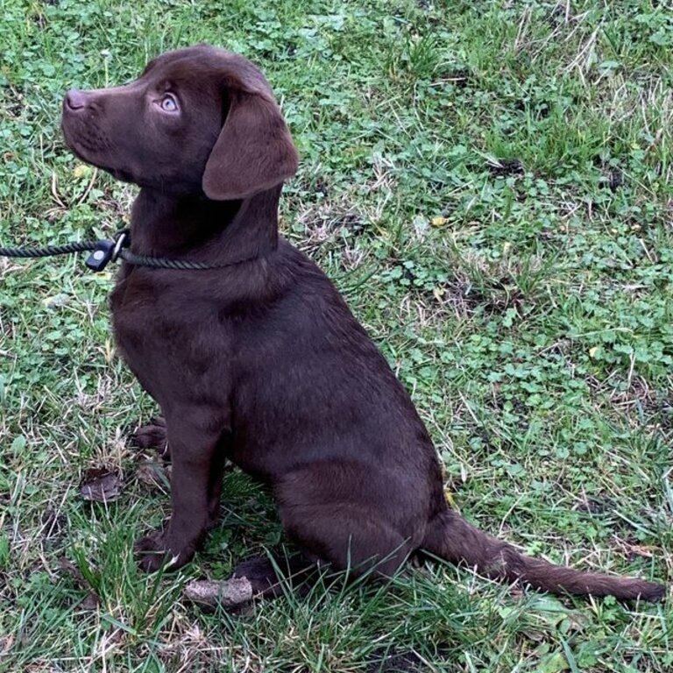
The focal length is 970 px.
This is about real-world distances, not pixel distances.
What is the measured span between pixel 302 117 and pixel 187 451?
220cm

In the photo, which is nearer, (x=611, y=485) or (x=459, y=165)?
(x=611, y=485)

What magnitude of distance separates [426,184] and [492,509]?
1.69 m

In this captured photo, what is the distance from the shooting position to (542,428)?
3660mm

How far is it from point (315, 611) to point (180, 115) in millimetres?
1501

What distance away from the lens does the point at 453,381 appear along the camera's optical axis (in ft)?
12.4

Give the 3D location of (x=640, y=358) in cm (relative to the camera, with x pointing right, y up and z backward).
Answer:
(121, -9, -385)

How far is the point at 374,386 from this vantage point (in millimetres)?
2941

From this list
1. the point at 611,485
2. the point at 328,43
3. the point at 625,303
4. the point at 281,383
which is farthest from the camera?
the point at 328,43

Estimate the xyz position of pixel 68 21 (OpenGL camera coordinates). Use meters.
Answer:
(-1.33, 1.57, -4.84)

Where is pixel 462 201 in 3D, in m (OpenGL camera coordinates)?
(0.57, 0.62, -4.41)

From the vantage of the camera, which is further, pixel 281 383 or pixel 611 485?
pixel 611 485

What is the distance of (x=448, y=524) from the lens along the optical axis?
10.1ft

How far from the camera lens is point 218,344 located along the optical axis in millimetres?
2793

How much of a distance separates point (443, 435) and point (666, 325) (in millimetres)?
1113

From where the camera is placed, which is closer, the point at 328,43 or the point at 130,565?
the point at 130,565

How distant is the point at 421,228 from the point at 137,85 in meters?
1.84

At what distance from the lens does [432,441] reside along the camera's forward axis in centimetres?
346

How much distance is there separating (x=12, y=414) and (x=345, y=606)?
140 cm

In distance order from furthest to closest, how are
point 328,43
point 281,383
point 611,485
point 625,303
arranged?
1. point 328,43
2. point 625,303
3. point 611,485
4. point 281,383

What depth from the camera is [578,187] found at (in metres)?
4.51

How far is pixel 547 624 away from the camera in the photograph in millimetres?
3002

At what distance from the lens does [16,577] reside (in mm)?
3033
